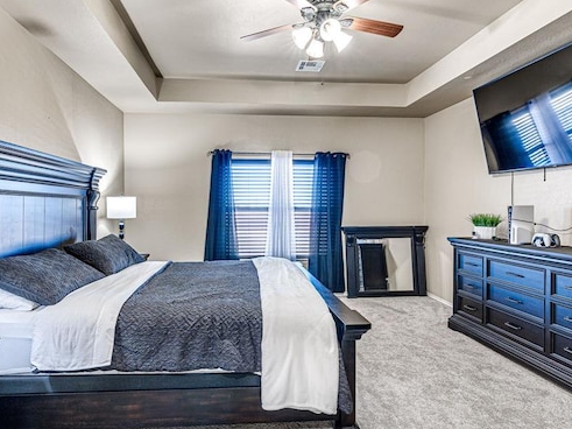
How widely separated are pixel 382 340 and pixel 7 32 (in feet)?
12.3

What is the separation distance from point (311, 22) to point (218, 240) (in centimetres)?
309

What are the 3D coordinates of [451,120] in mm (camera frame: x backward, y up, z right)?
(-4907, 1157, 2035)

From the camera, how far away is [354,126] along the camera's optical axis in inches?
212

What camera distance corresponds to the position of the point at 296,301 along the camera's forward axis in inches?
85.2

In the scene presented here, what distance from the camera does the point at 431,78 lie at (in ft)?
14.0

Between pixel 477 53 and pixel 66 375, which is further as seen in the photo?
pixel 477 53

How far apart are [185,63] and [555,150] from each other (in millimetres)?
3489

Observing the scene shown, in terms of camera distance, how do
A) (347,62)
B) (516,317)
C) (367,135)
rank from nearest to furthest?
(516,317)
(347,62)
(367,135)

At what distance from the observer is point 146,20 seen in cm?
309

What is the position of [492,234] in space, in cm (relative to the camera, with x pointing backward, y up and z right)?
(-397, -21, 205)

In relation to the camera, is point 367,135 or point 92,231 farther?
point 367,135

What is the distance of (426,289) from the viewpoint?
5397 millimetres

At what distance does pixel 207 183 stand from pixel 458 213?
320cm

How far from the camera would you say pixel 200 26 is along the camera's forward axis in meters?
3.23

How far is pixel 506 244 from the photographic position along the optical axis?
3408 millimetres

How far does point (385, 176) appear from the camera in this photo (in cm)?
549

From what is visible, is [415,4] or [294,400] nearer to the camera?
[294,400]

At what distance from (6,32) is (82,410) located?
240 cm

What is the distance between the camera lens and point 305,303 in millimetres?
2128

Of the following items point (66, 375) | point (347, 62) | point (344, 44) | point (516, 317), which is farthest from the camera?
point (347, 62)

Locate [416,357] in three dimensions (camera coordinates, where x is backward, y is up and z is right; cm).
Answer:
(-322, -118, 107)

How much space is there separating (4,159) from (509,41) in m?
3.67
